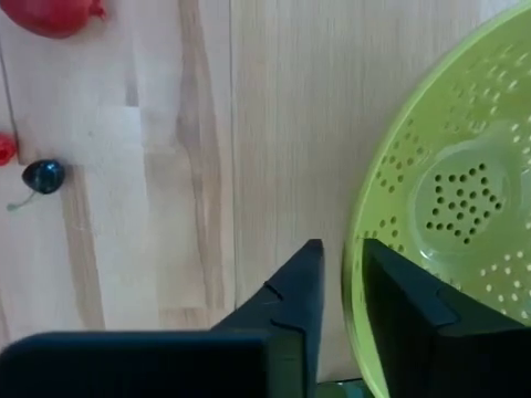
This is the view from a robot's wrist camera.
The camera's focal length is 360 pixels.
1. If the image were flipped top to bottom before planning, on which side, right or left, would the dark cherry at pixel <43, 175> appear?
left
2. In the camera view, does sliding the dark cherry at pixel <43, 175> toward the green colander mean moving it left or right?
right
3. Would a depth camera at this viewpoint give the green colander a greater depth reading than the dark cherry at pixel <43, 175>?
no
4. Stitching this image onto the right end of a panorama, would the green colander sit nearer the stitch line than the far edge?
no
